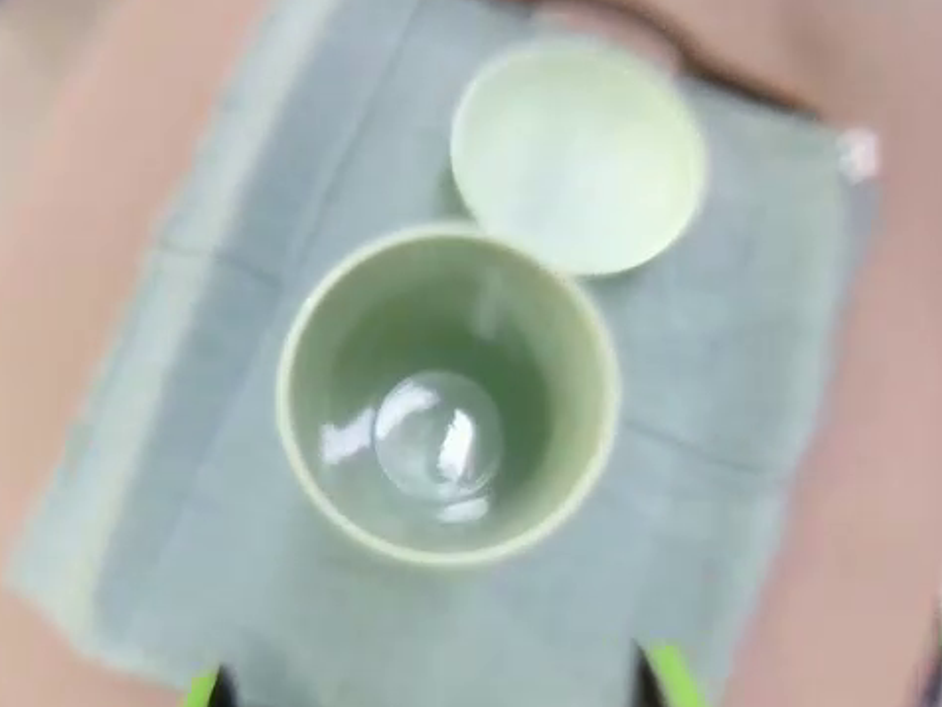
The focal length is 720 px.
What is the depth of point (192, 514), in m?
0.333
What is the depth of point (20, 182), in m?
0.367
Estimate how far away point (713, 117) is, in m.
0.335
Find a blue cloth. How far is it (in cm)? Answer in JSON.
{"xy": [176, 551], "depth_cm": 33.0}
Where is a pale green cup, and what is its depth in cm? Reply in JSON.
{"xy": [449, 390], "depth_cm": 33.9}
